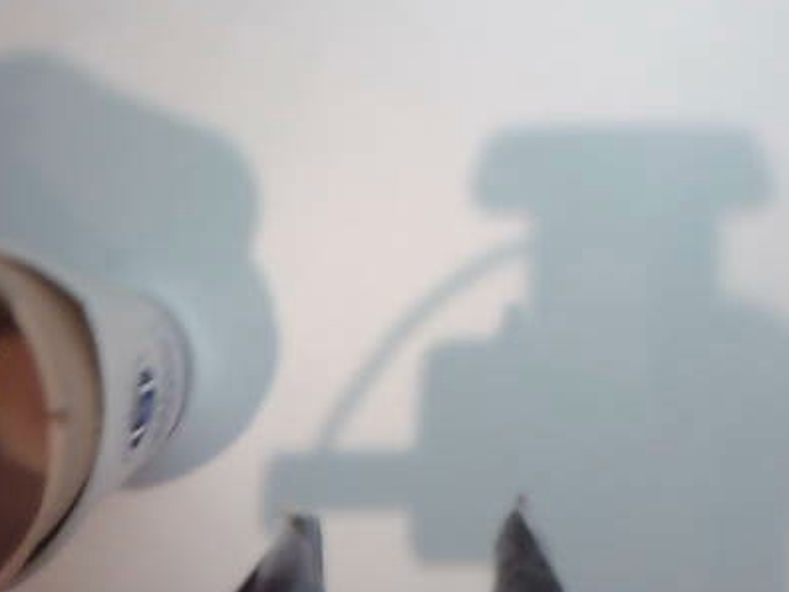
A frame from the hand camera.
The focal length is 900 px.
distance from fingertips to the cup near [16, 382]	0.19 m
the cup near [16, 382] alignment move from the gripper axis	0.12 m left, then 0.09 m down
